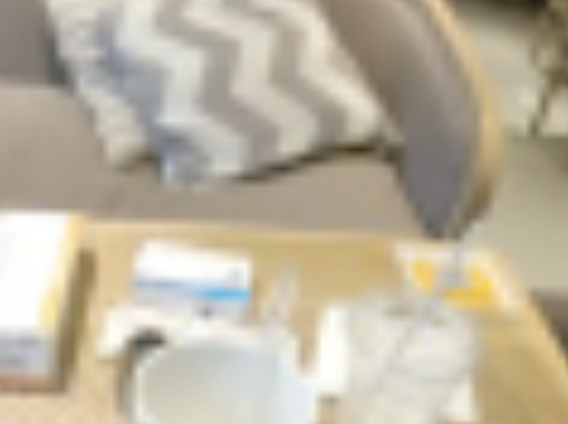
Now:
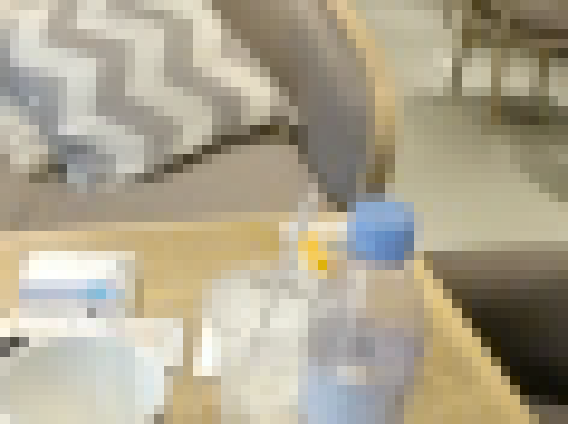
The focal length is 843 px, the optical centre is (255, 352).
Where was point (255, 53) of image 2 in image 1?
[360, 67]
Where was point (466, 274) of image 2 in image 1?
[566, 320]
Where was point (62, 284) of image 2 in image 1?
[178, 280]
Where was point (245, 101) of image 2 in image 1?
[347, 115]
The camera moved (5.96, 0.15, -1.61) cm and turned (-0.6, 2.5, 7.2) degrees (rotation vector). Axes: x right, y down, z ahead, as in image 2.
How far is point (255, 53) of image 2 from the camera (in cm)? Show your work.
Match in image 1: (360, 67)
Lens distortion: too large to triangulate
Estimated depth ≈ 146.9 cm
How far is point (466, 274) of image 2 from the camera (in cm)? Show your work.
Match in image 1: (566, 320)
Lens distortion: too large to triangulate
Estimated depth ≈ 97.9 cm
